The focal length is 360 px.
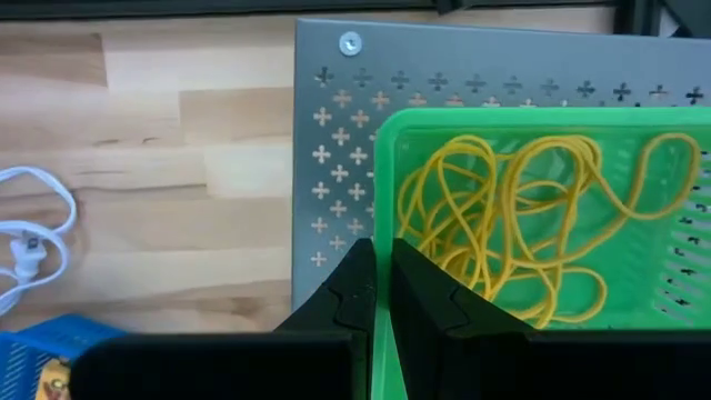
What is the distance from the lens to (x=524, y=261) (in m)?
0.14

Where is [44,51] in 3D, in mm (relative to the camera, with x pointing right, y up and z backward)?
(-237, 112, -275)

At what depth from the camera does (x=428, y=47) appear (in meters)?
0.15

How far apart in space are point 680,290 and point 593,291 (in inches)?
1.41

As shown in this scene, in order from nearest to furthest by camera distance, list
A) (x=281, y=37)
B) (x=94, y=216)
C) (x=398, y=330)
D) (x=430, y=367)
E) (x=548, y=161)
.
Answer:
(x=430, y=367), (x=398, y=330), (x=548, y=161), (x=281, y=37), (x=94, y=216)

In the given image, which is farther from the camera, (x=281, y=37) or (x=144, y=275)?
(x=144, y=275)

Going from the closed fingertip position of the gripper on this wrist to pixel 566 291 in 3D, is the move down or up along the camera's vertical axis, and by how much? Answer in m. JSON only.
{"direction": "down", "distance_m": 0.023}

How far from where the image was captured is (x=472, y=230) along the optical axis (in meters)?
0.14

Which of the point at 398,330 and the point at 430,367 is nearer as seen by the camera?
the point at 430,367

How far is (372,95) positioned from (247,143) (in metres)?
0.17

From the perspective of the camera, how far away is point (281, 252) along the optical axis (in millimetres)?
311

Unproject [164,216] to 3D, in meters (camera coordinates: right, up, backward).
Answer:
(-0.159, -0.015, -0.303)

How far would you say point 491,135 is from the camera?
13.0 cm

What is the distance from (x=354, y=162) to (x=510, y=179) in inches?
2.52

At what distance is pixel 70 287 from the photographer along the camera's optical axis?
313 millimetres

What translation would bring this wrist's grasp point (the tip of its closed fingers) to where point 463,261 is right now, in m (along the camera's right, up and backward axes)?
(0.031, -0.005, -0.028)

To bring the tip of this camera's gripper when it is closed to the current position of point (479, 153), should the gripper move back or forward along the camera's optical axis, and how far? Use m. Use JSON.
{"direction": "forward", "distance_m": 0.021}

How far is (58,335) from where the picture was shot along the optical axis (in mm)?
279

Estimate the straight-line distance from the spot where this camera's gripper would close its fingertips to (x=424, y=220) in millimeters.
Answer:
35

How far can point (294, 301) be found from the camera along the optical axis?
0.17 m

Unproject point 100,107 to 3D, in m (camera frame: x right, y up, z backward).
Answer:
(-0.201, 0.072, -0.284)

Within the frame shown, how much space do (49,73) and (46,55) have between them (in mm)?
14

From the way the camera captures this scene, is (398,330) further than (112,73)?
No

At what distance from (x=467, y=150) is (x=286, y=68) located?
7.76 inches

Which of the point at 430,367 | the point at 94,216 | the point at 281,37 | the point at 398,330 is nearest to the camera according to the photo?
the point at 430,367

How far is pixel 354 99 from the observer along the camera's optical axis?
0.510 ft

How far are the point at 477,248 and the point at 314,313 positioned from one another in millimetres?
88
